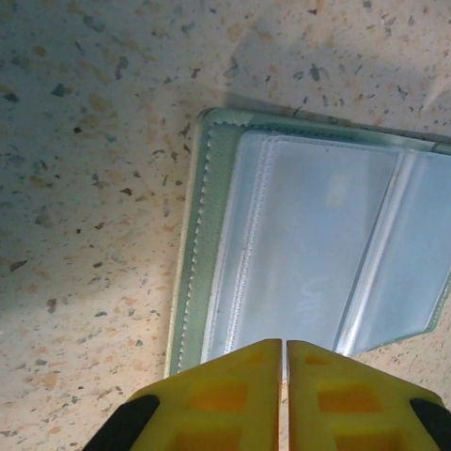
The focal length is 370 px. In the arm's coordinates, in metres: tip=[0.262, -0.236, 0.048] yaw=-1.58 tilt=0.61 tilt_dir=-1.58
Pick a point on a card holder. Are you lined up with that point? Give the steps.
Card holder: at (307, 263)
Going straight down, the gripper lands at: (233, 301)
Offset right in the image ≈ 0.029 m
Offset up in the image ≈ 0.003 m
Image right, in the arm's axes = (cos(yaw), sin(yaw)) = (cos(-1.58), sin(-1.58)) = (-0.009, -1.000)
Image up, in the arm's axes = (-sin(yaw), cos(yaw)) = (1.000, -0.009)
Move = offset right * image right + offset up * image up = 0.029 * (-0.009, -1.000) + 0.003 * (1.000, -0.009) = (0.003, -0.029) m
Goal = tip + move = (0.262, -0.236) + (0.003, -0.029) = (0.265, -0.265) m
Distance to move = sqrt(0.003^2 + (-0.029)^2) = 0.029 m
Lined up (within 0.02 m)? 0.029 >= 0.02, so no
